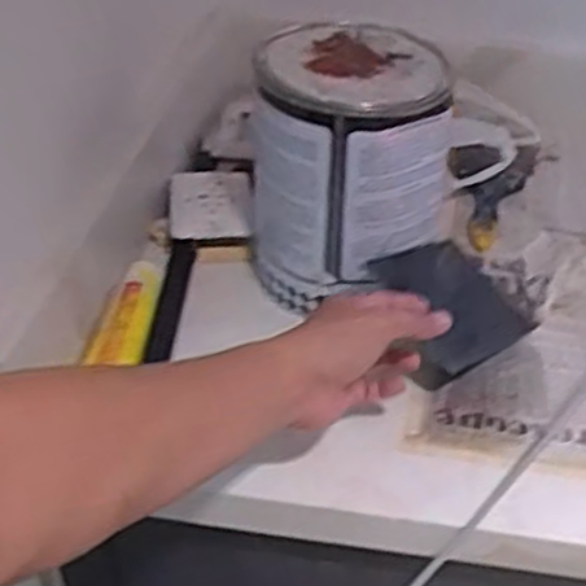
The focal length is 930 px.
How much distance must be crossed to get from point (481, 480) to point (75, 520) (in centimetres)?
34.3

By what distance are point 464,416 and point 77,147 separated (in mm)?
389

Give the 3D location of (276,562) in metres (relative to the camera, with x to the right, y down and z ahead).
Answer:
(-0.013, 0.218, 0.750)

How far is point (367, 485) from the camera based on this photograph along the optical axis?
679 millimetres

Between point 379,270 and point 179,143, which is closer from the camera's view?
point 379,270

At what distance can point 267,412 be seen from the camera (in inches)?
22.34

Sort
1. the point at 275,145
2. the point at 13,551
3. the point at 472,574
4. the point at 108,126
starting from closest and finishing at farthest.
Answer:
1. the point at 13,551
2. the point at 472,574
3. the point at 275,145
4. the point at 108,126

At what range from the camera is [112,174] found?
0.85m

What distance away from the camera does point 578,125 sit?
1.07 metres

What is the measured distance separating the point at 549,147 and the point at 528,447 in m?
0.49

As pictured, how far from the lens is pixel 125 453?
0.45m

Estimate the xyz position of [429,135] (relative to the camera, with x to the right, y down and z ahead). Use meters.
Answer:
(0.109, -0.125, 0.739)

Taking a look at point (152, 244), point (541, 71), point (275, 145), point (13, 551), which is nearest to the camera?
point (13, 551)

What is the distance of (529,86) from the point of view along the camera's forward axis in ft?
3.48

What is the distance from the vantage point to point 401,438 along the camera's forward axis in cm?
71.2

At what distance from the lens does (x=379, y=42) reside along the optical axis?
2.600 feet

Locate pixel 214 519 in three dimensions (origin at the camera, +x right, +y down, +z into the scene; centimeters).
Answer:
(-5.7, 16.7, 68.9)

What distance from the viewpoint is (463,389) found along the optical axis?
0.74 metres

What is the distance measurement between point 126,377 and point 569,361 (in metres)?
0.43

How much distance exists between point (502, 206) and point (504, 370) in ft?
0.83

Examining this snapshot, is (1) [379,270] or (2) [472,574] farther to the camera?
(1) [379,270]

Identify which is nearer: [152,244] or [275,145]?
[275,145]

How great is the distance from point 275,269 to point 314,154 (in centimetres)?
12.9
